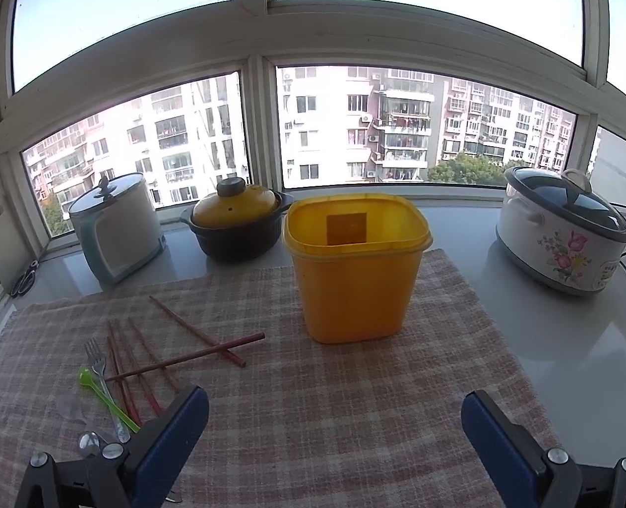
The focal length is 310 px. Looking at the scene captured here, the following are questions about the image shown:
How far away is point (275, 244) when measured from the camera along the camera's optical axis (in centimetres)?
53.9

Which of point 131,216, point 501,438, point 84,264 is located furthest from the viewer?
point 84,264

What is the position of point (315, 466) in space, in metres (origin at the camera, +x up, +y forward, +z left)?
(-0.188, 0.224, 0.000)

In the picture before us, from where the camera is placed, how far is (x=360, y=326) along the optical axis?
1.070ft

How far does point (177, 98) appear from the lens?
1.755 feet

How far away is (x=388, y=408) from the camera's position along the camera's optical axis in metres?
0.270

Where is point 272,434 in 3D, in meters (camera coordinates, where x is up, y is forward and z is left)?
(-0.172, 0.254, 0.042)

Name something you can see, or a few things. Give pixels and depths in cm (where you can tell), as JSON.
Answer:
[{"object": "flowered cooker", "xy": [563, 233], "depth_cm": 34.0}, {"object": "metal spoon", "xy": [90, 443], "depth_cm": 22.8}, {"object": "checked cloth", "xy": [330, 451], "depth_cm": 23.7}, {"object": "green spoon", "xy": [107, 396], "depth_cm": 28.2}, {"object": "clear spoon", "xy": [70, 409]}, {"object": "yellow lid", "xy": [235, 207], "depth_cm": 46.3}]

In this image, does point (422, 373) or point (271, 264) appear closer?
point (422, 373)

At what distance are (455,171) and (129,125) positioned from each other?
77.6cm

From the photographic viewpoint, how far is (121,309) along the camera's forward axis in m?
0.417

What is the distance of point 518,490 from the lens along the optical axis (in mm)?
49

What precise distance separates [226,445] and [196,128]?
588mm

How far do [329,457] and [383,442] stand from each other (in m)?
0.053

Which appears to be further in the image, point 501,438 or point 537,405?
point 537,405

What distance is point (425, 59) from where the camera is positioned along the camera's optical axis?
19.24 inches

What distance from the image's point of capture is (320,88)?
56.4 centimetres

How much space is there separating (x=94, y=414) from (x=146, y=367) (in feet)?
0.324
